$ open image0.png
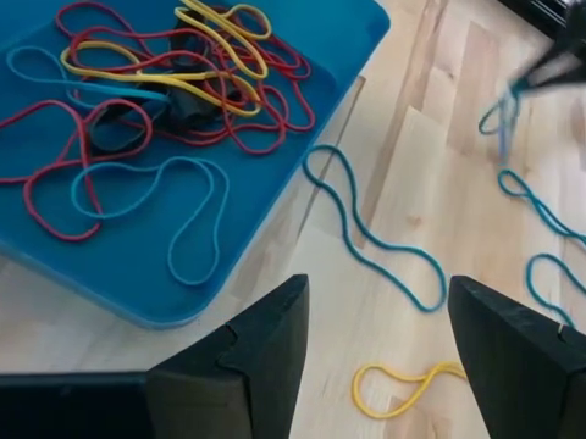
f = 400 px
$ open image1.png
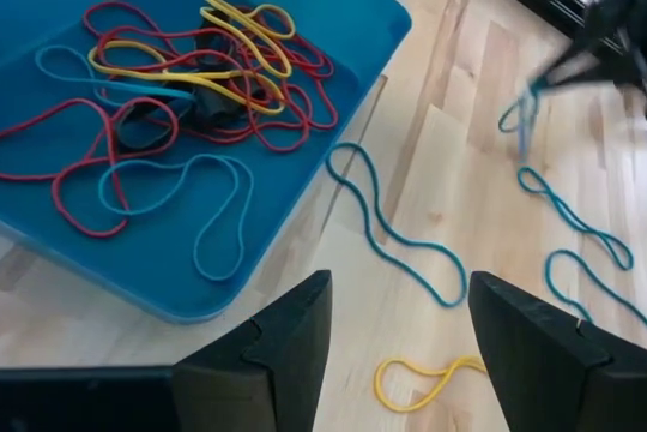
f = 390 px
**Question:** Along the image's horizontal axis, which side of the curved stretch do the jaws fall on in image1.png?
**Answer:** Left.

